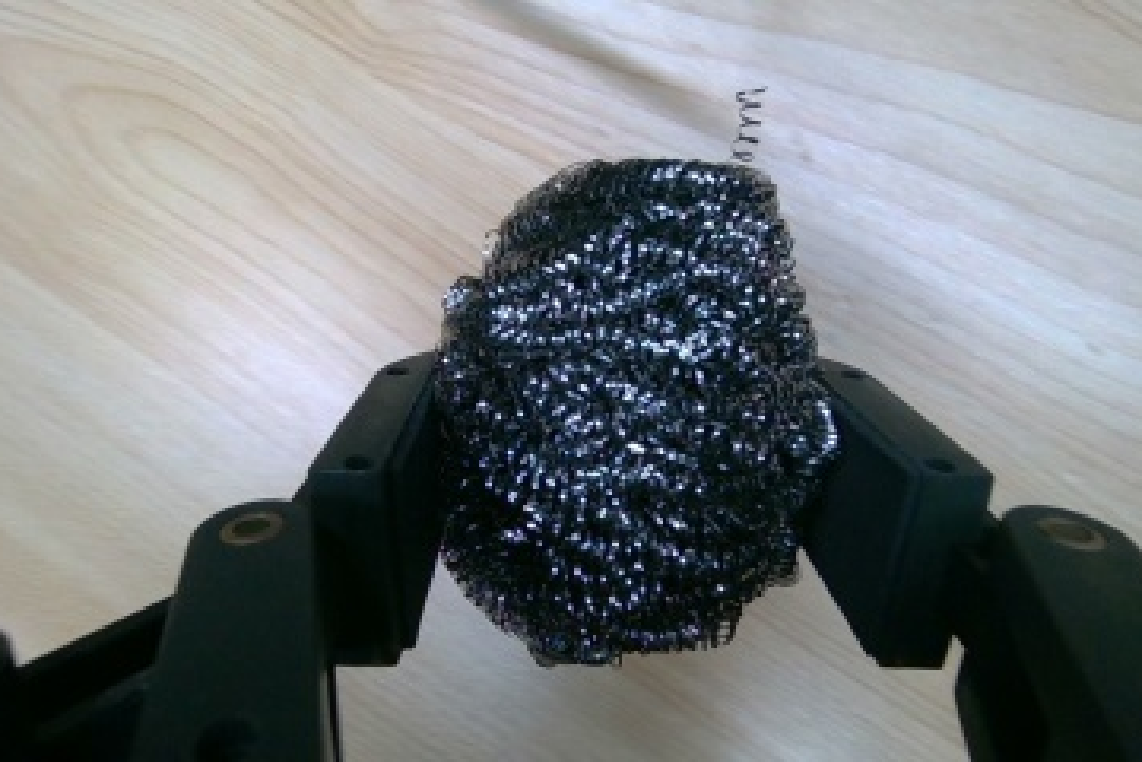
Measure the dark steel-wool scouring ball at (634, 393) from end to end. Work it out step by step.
True span ≈ 5.3 cm
Opposite edges: (621, 163), (649, 652)
Span in the image = √((649 - 621)² + (652 - 163)²) = 490 px
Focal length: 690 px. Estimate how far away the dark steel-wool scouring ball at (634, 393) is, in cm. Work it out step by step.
Distance = focal length · true span / span in the image = 690 · 5.3 / 490 = 7.5 cm
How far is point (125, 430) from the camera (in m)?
0.178
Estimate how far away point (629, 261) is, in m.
0.070
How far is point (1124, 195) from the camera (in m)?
0.146
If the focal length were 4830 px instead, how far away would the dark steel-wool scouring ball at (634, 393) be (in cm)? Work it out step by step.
Distance = focal length · true span / span in the image = 4830 · 5.3 / 490 = 52.2 cm
